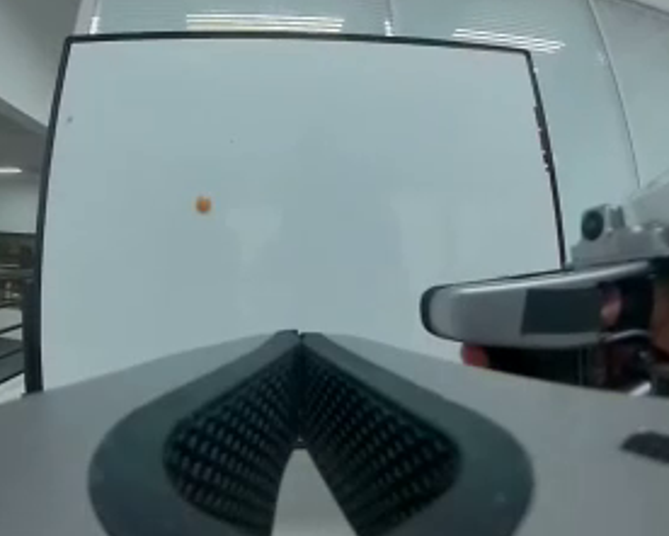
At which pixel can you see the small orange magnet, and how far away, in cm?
202,204, 70 cm
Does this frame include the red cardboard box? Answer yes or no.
No
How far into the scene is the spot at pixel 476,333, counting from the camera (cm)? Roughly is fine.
16
